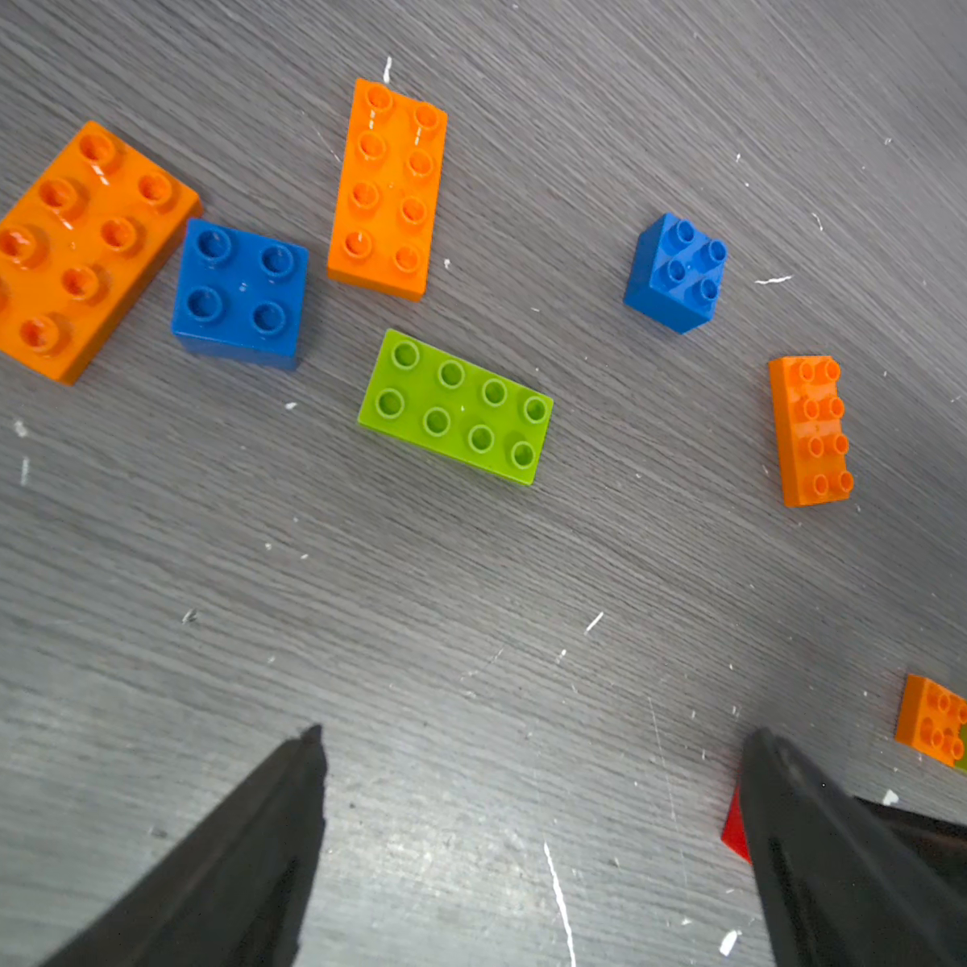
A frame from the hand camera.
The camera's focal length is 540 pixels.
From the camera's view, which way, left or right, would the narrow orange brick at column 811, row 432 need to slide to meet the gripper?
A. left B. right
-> A.
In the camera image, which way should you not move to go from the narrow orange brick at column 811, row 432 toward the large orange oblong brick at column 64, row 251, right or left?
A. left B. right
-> B.
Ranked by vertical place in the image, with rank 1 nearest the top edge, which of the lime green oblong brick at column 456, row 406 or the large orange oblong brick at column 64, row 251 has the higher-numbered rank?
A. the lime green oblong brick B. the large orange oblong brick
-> A.
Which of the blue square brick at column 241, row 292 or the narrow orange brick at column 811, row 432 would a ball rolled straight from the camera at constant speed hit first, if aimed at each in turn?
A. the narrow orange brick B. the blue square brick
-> B.
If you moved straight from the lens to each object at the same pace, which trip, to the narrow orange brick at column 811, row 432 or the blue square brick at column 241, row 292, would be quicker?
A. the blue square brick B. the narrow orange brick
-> A.
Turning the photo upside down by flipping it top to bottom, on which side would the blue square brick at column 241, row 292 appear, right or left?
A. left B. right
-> A.
